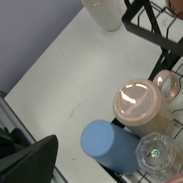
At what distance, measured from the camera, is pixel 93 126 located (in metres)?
0.349

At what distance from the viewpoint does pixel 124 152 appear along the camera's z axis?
34.7cm

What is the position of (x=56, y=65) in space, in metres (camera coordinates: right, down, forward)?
(-0.104, -0.080, 0.698)

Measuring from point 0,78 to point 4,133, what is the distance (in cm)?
31.0

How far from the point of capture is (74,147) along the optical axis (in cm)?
53.8

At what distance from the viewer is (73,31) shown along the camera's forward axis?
72.8cm

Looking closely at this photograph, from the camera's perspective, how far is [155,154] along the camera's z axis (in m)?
0.323

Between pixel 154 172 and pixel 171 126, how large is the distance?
0.383 ft

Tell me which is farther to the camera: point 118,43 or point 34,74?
point 34,74

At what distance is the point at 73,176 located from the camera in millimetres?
504

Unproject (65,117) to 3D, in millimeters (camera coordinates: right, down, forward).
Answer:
(-69, 71, 592)

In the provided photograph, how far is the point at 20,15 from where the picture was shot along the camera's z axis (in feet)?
2.310

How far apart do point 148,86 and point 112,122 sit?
12.5 centimetres

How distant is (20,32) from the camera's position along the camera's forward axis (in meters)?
0.730

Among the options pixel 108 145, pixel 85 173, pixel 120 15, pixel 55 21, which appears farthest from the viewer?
pixel 55 21

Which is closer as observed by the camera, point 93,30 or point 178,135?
point 178,135

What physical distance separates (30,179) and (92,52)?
0.562m
